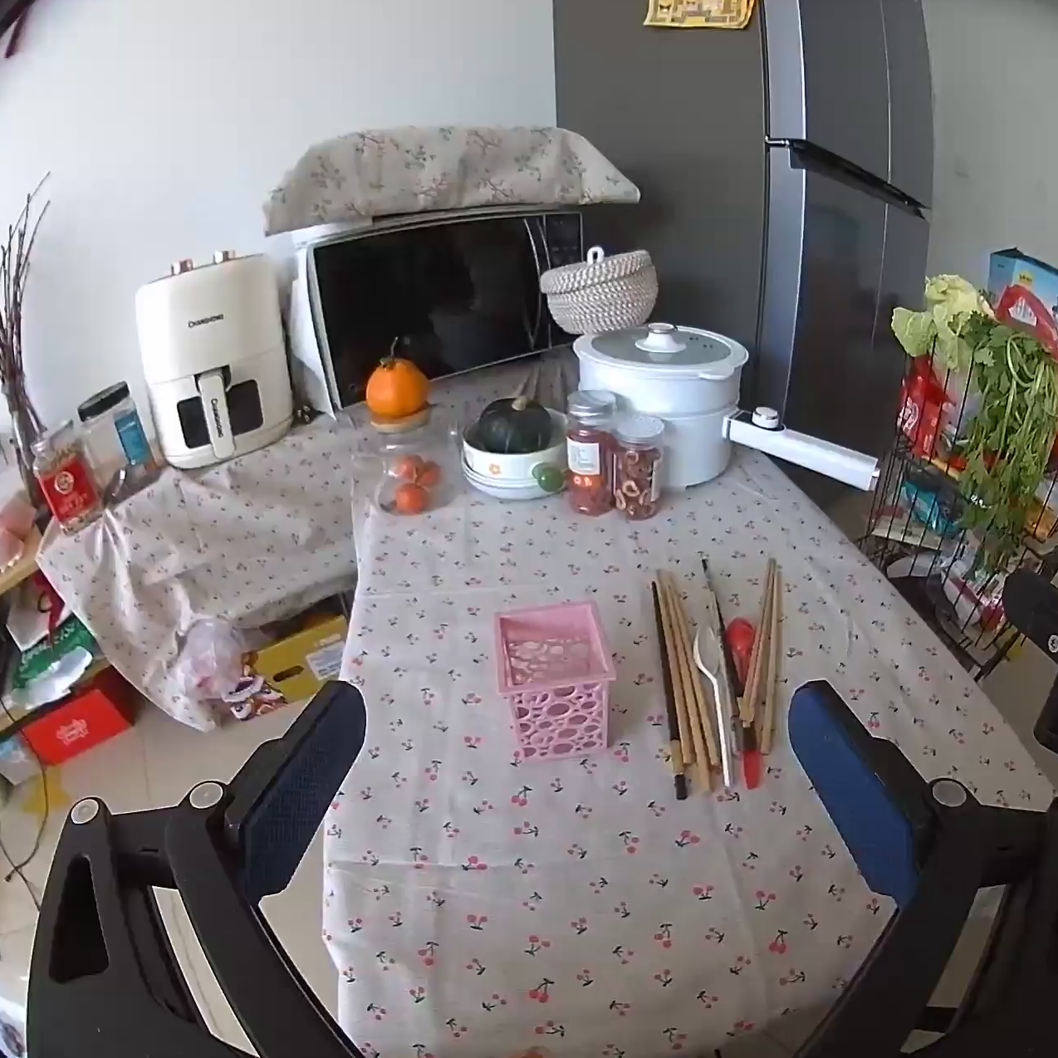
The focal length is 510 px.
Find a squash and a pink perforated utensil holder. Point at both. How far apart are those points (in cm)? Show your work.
Squash: pixel (514, 426), depth ≈ 64.5 cm
Pink perforated utensil holder: pixel (551, 654), depth ≈ 39.7 cm
Offset in the image plane ≈ 24.5 cm
Depth offset = 64.5 - 39.7 = 24.8 cm
Straight-line distance = sqrt(offset in the image plane^2 + depth offset^2) = sqrt(24.5^2 + 24.8^2) = 34.9 cm
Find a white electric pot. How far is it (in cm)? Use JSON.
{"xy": [680, 377], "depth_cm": 57.0}
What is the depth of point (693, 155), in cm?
69.3
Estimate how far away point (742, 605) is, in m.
0.51
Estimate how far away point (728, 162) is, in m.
0.65
